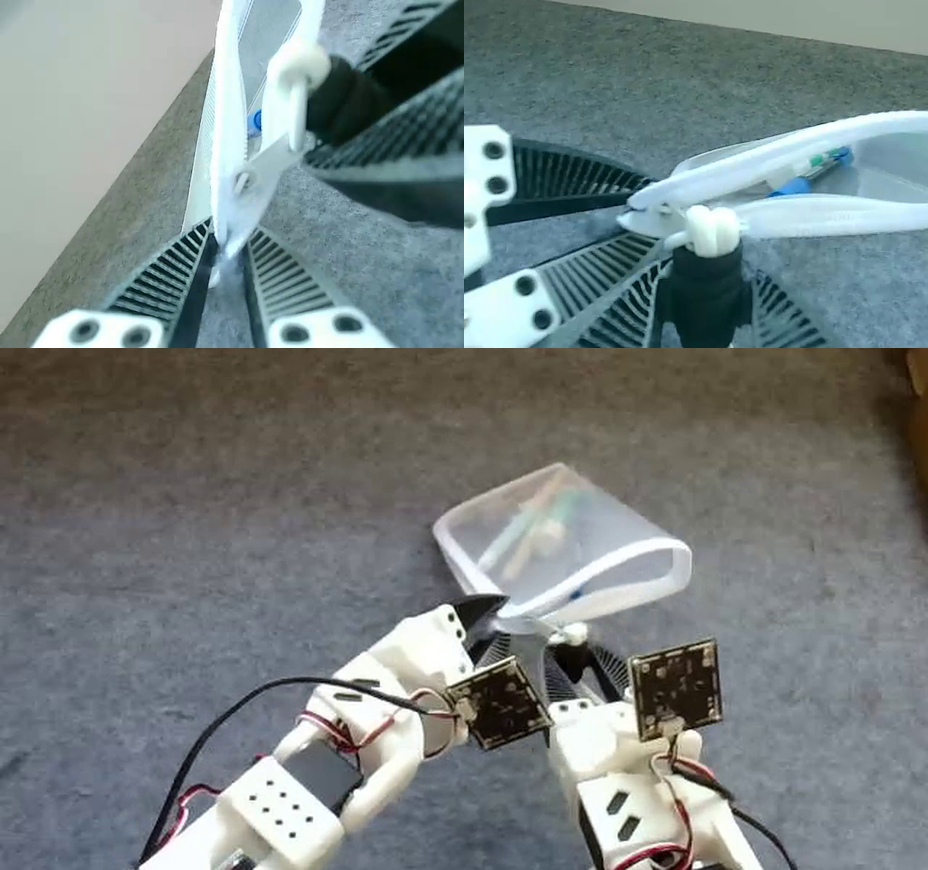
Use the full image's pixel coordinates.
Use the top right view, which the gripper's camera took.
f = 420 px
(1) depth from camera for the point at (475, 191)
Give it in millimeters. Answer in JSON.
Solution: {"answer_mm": 126}
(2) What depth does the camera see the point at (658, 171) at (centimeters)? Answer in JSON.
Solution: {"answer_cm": 34.7}
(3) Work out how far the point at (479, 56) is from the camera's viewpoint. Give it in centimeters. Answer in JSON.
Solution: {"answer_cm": 49.3}
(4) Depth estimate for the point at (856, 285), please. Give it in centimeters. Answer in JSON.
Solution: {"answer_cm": 26.0}
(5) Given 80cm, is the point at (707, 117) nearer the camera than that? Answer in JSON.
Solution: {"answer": true}
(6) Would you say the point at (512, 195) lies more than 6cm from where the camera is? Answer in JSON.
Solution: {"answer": true}
